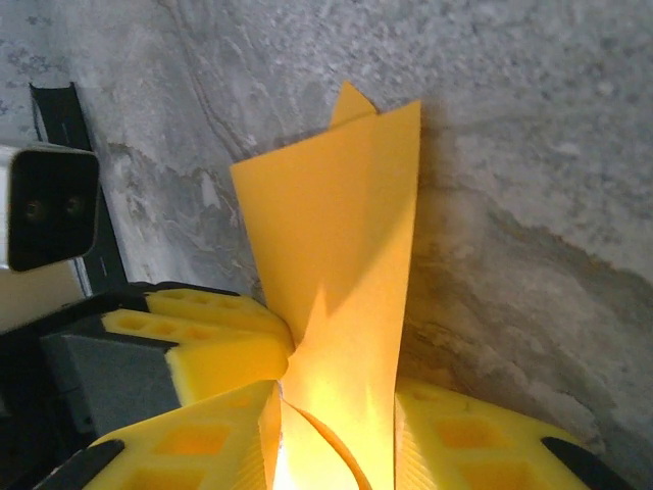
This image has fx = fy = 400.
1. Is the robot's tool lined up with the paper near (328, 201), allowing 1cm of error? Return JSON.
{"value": false}
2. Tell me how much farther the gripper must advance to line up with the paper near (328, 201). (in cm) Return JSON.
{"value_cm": 3.8}
